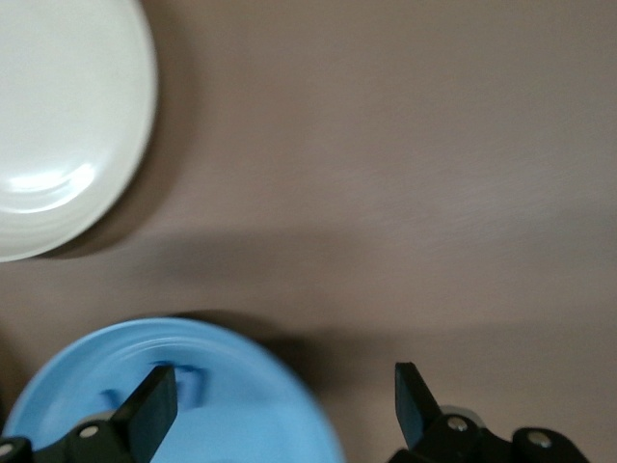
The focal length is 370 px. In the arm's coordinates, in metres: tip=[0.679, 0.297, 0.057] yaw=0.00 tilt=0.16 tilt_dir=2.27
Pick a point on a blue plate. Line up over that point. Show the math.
Blue plate: pixel (247, 412)
Where the gripper would land: (302, 333)
Gap right in the image ≈ -0.033 m
Gap up in the image ≈ -0.046 m
Image right, in the arm's axes = (cos(yaw), sin(yaw)) = (cos(0.00), sin(0.00)) = (1.000, 0.000)
Image up, in the arm's axes = (-sin(yaw), cos(yaw)) = (0.000, 1.000)
Move = gap right * image right + gap up * image up = -0.033 * (1.000, 0.000) + (-0.046) * (0.000, 1.000) = (-0.033, -0.046) m
Goal = tip + move = (0.679, 0.297) + (-0.033, -0.046) = (0.646, 0.251) m
Length of the move = sqrt((-0.033)^2 + (-0.046)^2) = 0.057 m
Lined up already (within 0.02 m)? 0.057 >= 0.02, so no
